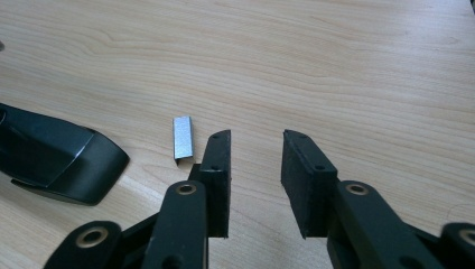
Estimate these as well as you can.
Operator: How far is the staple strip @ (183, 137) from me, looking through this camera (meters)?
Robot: 0.166 m
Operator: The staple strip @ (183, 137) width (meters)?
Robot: 0.012 m
